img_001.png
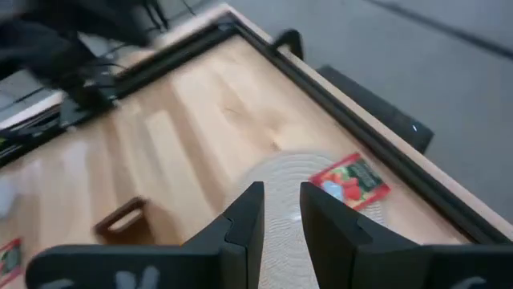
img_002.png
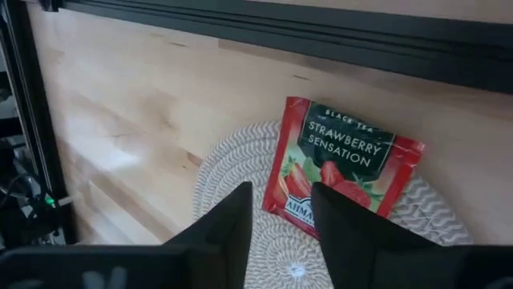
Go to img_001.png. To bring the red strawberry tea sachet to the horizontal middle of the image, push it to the left.
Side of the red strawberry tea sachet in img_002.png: right.
